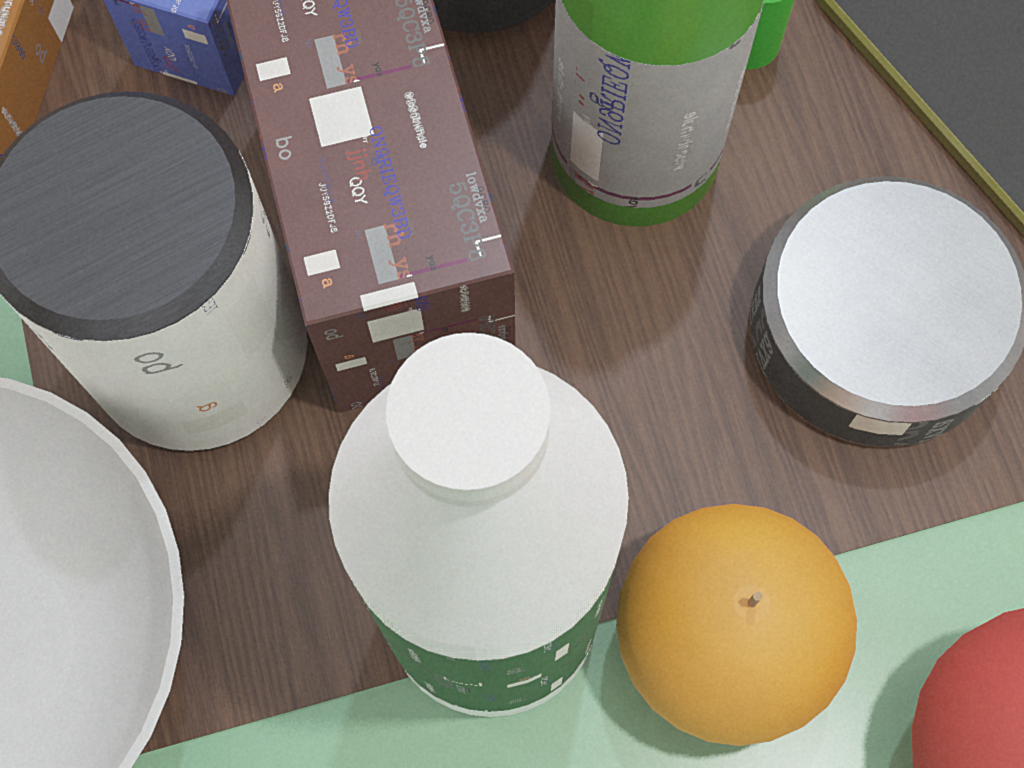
- What distance separates the surface at (410, 472) from the surface at (764, 495)?
- 228 millimetres
- Which would the camera see as farther away: the can near (151, 268) or the surface at (36, 441)?
- The surface at (36, 441)
- how far away is the surface at (410, 472) from the camera in this shot
- 259 millimetres
- does the camera sit more than 600 millimetres from the bottle near (481, 523)
True or false?
- False
- I'd like the distance from the camera to the box near (373, 183).
- 412 millimetres
